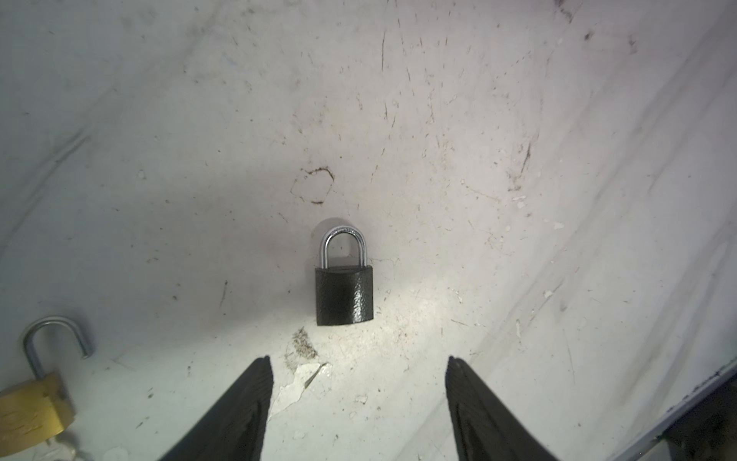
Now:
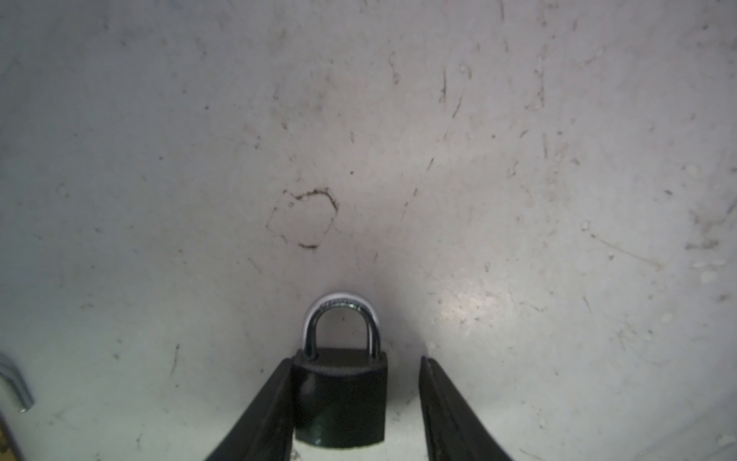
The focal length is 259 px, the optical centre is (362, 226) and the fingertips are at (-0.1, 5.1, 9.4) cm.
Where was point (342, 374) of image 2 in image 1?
[347, 272]
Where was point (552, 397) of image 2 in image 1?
[463, 282]
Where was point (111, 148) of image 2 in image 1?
[182, 145]
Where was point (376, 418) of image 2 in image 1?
[368, 301]
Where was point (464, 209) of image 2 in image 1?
[403, 176]
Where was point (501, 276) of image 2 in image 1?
[426, 212]
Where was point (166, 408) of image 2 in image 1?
[215, 334]
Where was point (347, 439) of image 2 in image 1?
[353, 316]
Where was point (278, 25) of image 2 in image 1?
[294, 77]
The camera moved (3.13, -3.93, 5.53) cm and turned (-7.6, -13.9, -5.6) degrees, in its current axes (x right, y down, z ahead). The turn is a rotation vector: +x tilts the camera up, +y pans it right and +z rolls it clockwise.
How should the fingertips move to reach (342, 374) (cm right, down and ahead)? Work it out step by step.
Match in image 1: (347, 272)
Lens distortion: small
Without the rotation = (347, 272) rotated by (7.6, 13.9, 5.6) degrees = (407, 239)
Shift in y = 239 - 374 = -135 px
Pixels from centre = 239 - 226 = 13 px
Depth = (focal length * move down - pixels from centre * move ahead) / shift = (259 * (-3.93) - 13 * 5.53) / (-135) = (-1017.87 - 71.89) / (-135) = -1089.76 / (-135) = 8.1 cm
Right of the camera ≈ -0.6 cm
Down from the camera ≈ 4.3 cm
Offset = (right, down, depth) - fingertips = (-0.6, 4.3, 8.1) - (-0.1, 5.1, 9.4) = (-0.5, -0.8, -1.3) cm
Would the fingertips close on that exact spot? maybe
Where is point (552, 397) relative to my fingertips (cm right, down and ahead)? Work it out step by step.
Match in image 1: (463, 282)
Lens distortion: small
Without the rotation = (463, 282) rotated by (7.6, 13.9, 5.6) degrees = (536, 266)
Shift in y = 266 - 397 = -131 px
Pixels from centre = 266 - 226 = 40 px
Depth = (focal length * move down - pixels from centre * move ahead) / shift = (259 * (-3.93) - 40 * 5.53) / (-131) = (-1017.87 - 221.2) / (-131) = -1239.07 / (-131) = 9.5 cm
Right of the camera ≈ 7.0 cm
Down from the camera ≈ 5.8 cm
Offset = (right, down, depth) - fingertips = (7.0, 5.8, 9.5) - (-0.1, 5.1, 9.4) = (7.1, 0.7, 0.1) cm
Would the fingertips close on that exact spot? no
